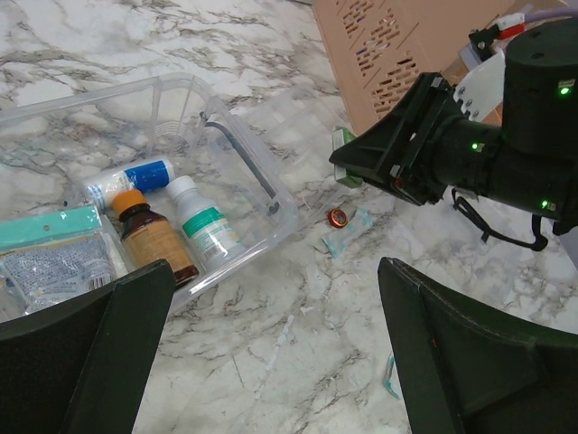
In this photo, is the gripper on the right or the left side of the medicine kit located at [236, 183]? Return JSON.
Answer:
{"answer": "right"}
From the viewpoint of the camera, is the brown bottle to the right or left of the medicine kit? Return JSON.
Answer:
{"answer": "left"}
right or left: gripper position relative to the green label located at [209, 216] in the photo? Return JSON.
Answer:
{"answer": "right"}
